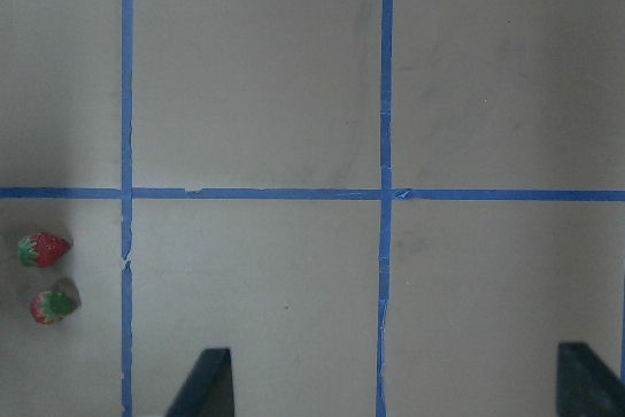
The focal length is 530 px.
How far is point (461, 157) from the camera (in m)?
0.50
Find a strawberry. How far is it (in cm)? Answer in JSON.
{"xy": [39, 249], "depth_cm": 47.7}
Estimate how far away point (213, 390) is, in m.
0.13
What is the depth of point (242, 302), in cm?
50.6
